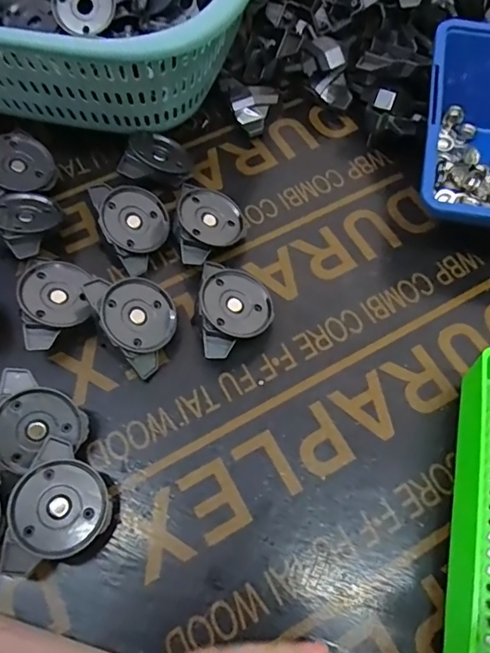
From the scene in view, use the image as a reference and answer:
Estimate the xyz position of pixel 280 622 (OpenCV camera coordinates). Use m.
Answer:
(0.016, 0.135, 0.226)

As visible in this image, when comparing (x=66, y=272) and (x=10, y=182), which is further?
(x=10, y=182)

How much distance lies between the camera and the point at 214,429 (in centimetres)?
26.6

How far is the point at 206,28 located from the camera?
27.2 centimetres

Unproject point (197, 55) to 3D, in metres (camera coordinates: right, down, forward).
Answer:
(-0.029, -0.165, 0.300)

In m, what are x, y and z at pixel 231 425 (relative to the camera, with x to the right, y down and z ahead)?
(-0.007, 0.054, 0.267)

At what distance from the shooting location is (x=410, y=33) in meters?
0.37

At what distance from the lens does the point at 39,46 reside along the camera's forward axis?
27.5 cm

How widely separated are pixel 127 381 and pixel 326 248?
5.92 inches

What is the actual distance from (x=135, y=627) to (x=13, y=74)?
315 millimetres

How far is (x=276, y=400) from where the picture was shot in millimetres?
274

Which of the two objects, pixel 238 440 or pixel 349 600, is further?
pixel 238 440

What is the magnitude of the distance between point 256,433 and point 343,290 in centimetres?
10.4

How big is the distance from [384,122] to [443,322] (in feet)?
0.47

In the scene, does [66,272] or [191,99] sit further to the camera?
[191,99]

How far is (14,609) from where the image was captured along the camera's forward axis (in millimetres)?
228

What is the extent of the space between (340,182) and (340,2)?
145 mm

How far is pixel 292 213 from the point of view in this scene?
0.33m

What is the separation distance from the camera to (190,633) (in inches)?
8.77

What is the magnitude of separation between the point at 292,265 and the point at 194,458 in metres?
0.13

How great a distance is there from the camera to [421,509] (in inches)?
9.76

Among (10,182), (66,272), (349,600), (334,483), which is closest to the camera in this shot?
(349,600)

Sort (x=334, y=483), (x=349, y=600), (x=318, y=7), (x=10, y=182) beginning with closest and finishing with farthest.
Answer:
(x=349, y=600), (x=334, y=483), (x=10, y=182), (x=318, y=7)
